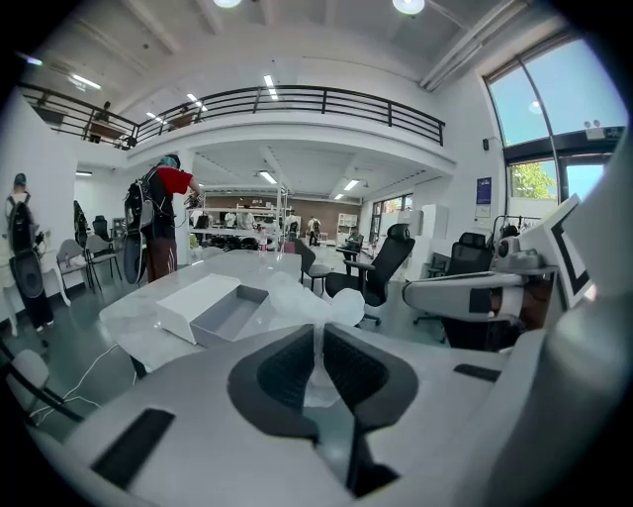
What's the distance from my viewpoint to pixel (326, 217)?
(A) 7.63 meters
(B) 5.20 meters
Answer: (B)
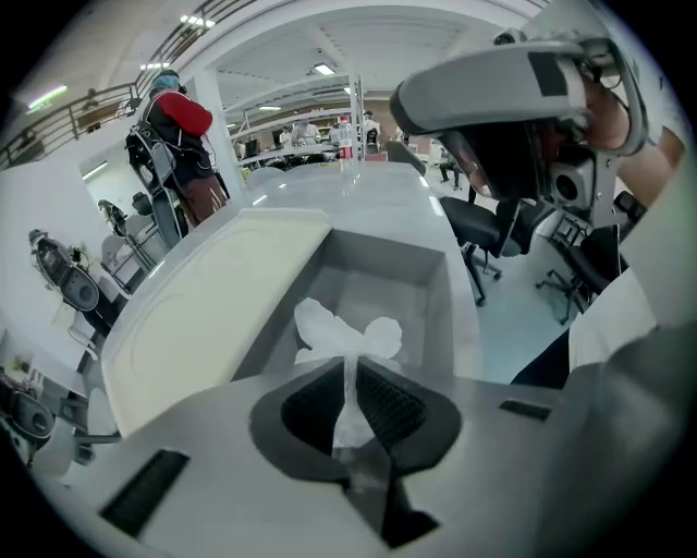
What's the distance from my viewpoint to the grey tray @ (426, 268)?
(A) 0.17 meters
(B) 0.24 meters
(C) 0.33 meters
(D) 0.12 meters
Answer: (A)
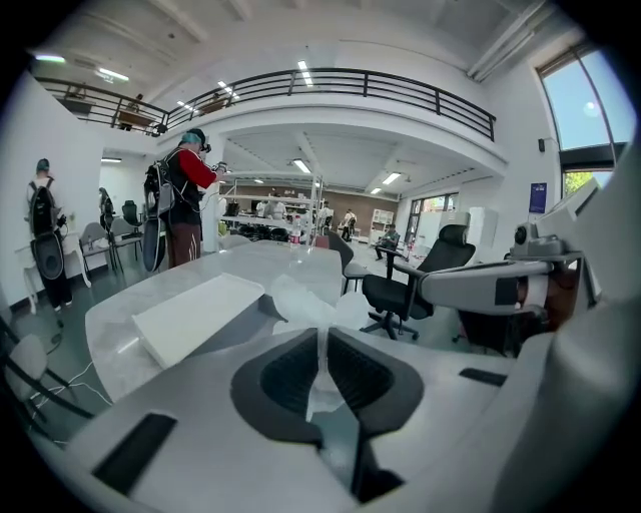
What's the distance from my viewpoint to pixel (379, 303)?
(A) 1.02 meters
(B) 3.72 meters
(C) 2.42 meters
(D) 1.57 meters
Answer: (A)
